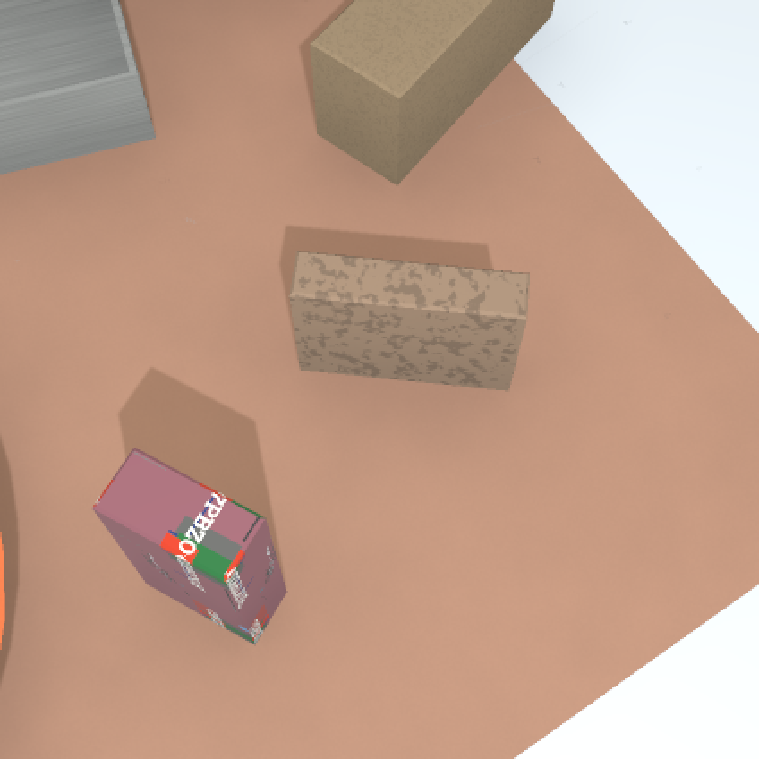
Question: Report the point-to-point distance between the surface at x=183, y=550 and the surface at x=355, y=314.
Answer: roughly 8.3 centimetres

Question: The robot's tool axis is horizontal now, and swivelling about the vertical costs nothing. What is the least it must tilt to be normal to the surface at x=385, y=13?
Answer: roughly 90°

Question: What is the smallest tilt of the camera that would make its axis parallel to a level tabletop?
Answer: roughly 65°

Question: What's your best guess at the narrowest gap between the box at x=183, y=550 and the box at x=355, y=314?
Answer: roughly 5.7 centimetres

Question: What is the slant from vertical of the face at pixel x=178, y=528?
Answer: roughly 90°

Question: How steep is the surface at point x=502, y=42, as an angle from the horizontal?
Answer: roughly 90°

